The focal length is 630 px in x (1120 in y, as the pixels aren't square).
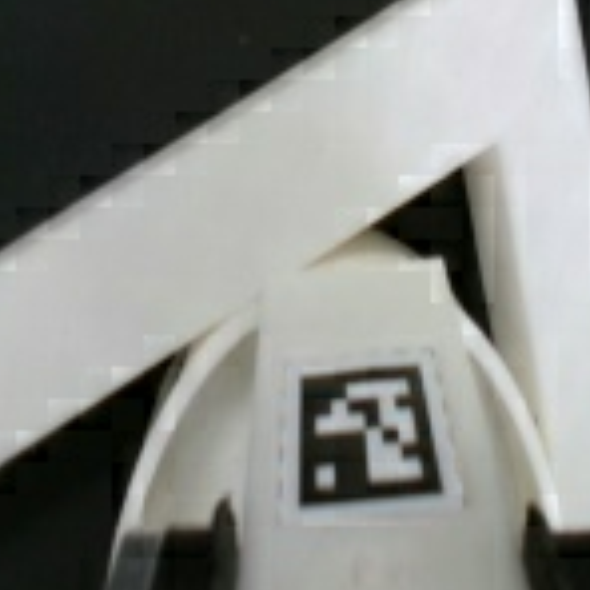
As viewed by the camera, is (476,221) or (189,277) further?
(476,221)

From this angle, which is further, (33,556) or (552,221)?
(33,556)

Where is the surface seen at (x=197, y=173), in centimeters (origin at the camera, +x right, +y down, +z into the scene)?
(-1.8, -1.3, 12.0)

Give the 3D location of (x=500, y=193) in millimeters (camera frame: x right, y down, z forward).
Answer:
(42, -12, 127)

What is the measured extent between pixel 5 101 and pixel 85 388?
1.92 inches

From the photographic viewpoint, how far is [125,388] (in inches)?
6.19

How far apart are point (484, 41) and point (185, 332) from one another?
2.64 inches

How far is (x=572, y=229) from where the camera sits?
0.417 ft

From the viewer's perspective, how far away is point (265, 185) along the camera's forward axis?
0.122m

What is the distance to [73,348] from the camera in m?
0.123

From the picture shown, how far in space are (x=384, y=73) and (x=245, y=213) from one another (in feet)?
0.102

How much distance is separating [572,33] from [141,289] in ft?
0.295

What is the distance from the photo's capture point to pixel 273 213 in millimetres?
123

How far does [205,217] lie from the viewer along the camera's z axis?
122 millimetres

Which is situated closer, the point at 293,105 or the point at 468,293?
the point at 293,105

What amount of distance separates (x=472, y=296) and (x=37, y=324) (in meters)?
0.100

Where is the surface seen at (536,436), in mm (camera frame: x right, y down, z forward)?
(52, 17, 134)

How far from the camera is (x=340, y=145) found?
122 millimetres

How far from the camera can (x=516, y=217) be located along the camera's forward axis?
12.7 centimetres

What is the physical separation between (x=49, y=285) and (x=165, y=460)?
2.8 cm

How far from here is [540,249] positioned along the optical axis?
127 millimetres
